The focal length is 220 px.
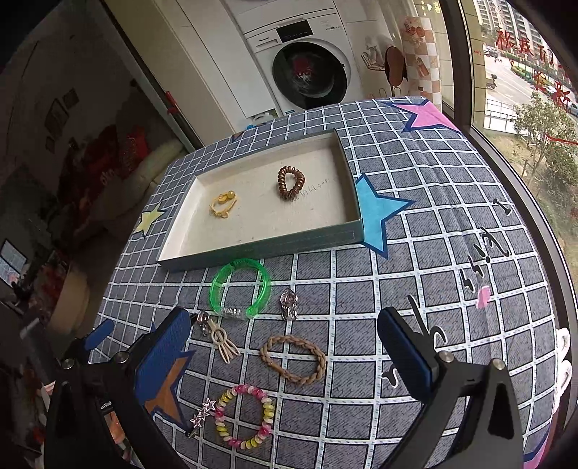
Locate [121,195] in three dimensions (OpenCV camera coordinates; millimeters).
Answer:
(-1056, -337, 1154)

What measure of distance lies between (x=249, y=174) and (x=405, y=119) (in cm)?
32.5

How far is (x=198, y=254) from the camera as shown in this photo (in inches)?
10.52

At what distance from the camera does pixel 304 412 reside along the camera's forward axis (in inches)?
6.05

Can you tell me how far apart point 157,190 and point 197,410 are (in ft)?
1.871

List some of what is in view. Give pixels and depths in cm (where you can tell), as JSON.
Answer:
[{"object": "star clip", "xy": [198, 419], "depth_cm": 17.2}, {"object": "yellow hair tie", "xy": [223, 204]}, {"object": "braided tan band", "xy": [293, 357]}, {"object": "beige pin", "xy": [223, 341], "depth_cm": 21.9}, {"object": "shallow teal tray", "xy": [267, 249], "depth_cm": 25.0}, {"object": "green bangle", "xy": [240, 287]}]

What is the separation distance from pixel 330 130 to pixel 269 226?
0.194 m

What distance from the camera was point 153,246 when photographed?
0.392 m

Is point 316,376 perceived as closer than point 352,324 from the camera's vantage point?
Yes

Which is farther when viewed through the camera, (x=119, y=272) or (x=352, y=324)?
(x=119, y=272)

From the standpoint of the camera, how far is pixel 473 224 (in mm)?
180

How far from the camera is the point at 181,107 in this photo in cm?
99.8

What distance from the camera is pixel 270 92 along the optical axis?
1.236 metres

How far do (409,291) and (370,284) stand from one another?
39 mm

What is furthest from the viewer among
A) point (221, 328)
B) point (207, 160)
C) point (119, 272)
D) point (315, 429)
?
point (207, 160)

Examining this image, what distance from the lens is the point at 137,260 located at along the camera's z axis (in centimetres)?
39.2

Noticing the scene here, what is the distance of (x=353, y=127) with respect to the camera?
1.212ft

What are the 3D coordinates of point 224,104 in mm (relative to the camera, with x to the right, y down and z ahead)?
(-358, -867, 1125)
